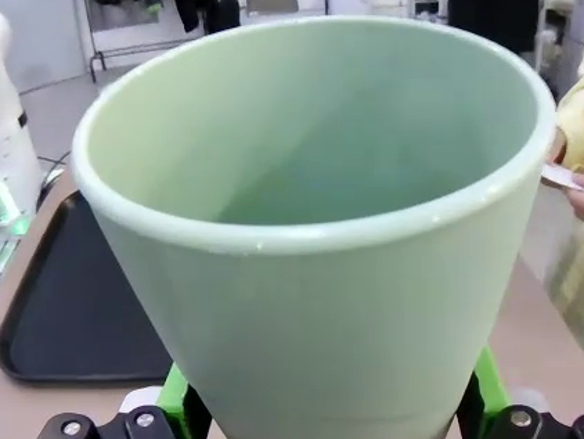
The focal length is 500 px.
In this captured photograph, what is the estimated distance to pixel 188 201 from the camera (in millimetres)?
116

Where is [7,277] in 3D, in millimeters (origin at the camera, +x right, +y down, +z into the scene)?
(-340, 70, 529)

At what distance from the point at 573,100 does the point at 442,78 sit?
25.41 inches

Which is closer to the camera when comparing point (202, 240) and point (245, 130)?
point (202, 240)

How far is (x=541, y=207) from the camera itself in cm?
203.4

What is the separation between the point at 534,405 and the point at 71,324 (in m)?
0.46

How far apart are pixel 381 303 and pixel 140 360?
405 mm

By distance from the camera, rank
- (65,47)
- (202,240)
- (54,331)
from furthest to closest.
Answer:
(65,47) > (54,331) > (202,240)

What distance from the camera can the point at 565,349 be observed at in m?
0.39

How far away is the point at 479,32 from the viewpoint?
1.96 m

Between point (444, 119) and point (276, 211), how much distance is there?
0.05m

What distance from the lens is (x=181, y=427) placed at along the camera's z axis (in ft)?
0.35

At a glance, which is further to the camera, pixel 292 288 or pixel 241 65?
pixel 241 65

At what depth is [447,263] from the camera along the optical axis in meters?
0.06

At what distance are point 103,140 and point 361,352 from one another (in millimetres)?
58

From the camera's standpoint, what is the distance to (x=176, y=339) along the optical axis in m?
0.08

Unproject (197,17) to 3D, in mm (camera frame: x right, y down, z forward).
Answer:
(-786, -1628, 3788)

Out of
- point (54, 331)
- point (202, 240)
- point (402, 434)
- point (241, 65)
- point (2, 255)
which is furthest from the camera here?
point (2, 255)

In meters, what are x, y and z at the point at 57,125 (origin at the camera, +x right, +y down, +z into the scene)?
(-1.676, -0.655, 3.257)

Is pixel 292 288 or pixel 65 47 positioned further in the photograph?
pixel 65 47

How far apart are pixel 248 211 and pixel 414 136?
4.6 cm

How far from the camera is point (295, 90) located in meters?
0.12

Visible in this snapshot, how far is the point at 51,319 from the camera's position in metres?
0.47
